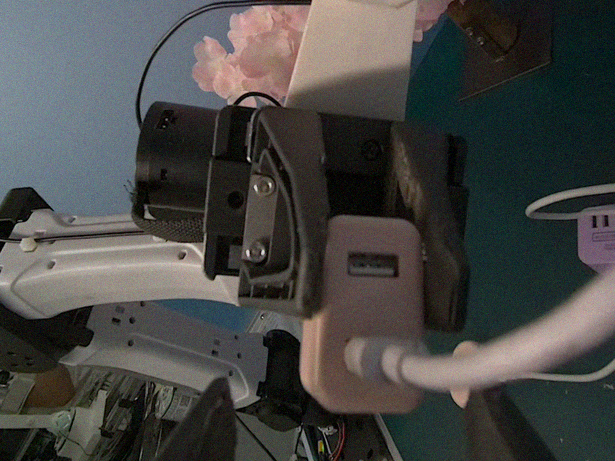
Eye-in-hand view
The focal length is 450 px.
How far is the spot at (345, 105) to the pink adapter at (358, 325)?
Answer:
Close to 3.3 inches.
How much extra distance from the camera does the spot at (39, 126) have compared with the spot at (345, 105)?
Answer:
20.0 inches, approximately.
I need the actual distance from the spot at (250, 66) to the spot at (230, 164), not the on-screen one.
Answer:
About 5.5 inches.
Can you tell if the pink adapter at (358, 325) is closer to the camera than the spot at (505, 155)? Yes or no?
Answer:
yes
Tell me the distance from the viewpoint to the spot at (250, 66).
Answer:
11.9 inches.
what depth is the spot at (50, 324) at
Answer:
I'd estimate 16.3 inches.
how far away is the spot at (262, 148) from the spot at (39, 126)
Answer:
That's roughly 25.3 inches.
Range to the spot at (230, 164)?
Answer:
Its depth is about 7.5 inches.
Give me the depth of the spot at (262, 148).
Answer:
That's 6.6 inches.
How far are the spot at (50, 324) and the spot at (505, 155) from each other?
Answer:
It comes to 19.7 inches.
